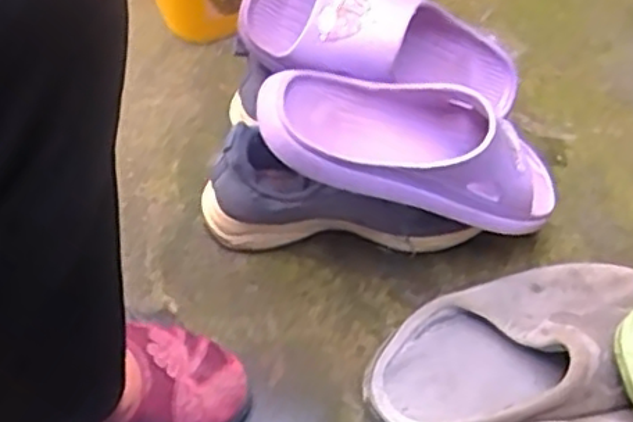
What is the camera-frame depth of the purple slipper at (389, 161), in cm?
59.8
